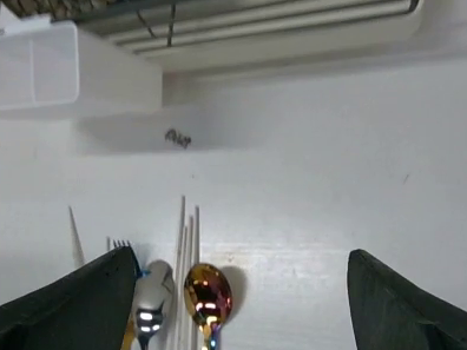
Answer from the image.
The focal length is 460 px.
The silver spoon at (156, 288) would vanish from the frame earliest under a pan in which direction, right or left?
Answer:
right
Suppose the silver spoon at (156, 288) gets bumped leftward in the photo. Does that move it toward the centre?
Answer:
no
